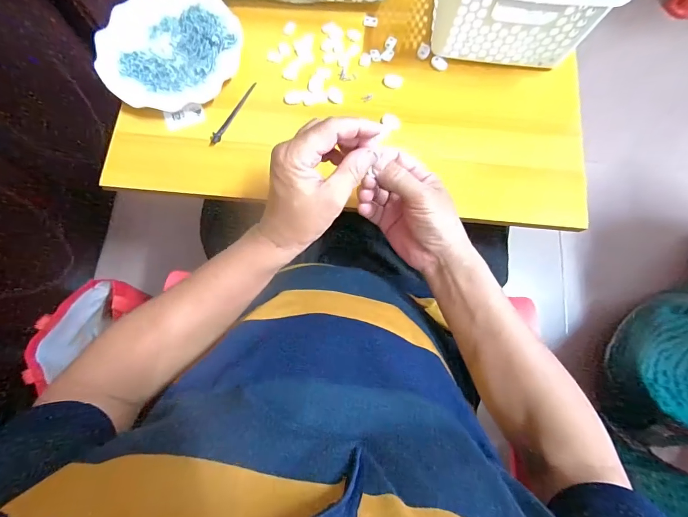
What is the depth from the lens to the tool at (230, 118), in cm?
47.2
